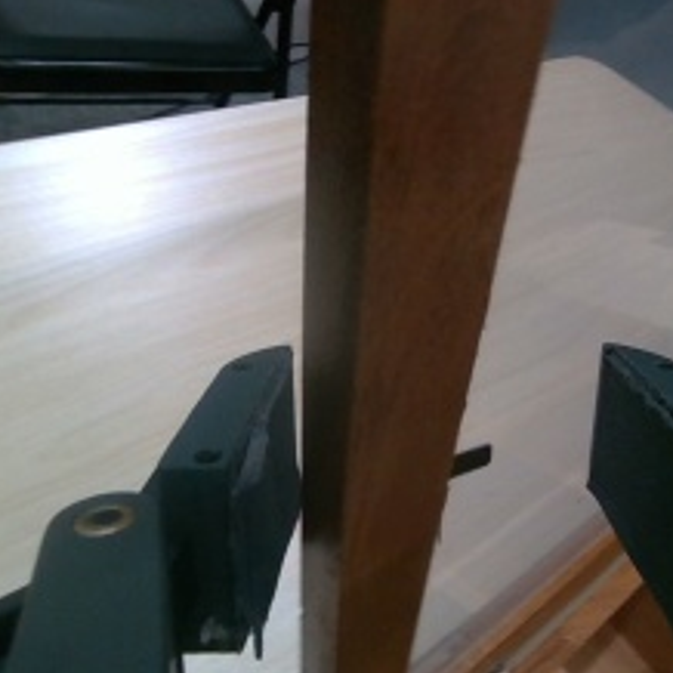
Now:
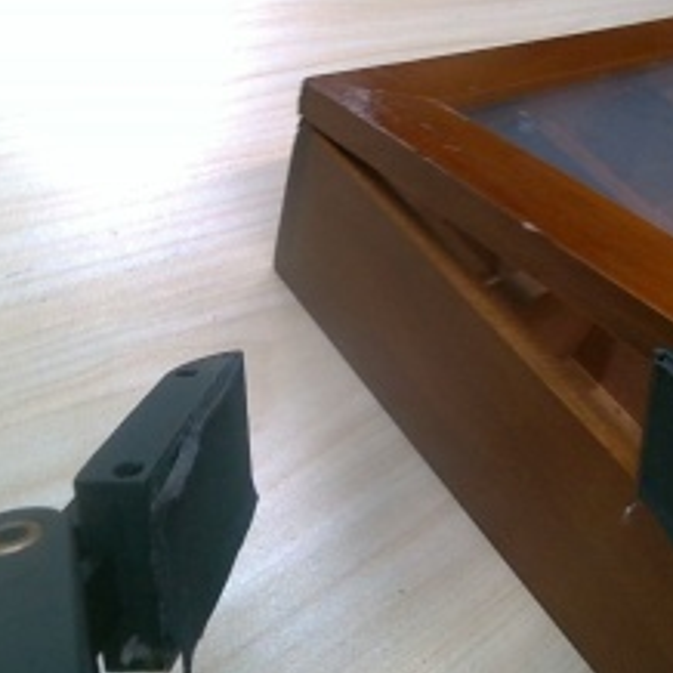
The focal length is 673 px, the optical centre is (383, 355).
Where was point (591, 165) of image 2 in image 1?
out of view
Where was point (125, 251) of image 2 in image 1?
out of view
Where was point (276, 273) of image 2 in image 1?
out of view
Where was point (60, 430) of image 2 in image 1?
out of view
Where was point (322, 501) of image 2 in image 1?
out of view
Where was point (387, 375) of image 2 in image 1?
out of view
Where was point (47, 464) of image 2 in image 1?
out of view
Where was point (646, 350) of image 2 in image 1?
on the gripper
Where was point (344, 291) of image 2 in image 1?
out of view
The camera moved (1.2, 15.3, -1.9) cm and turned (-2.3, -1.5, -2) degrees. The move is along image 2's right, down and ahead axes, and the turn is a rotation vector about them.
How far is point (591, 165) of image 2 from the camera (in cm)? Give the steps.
Match in image 1: out of view, so can't triangulate
Depth by eye ≈ 17.5 cm
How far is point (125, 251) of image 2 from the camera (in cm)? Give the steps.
Match in image 1: out of view, so can't triangulate
Depth by eye ≈ 18.8 cm
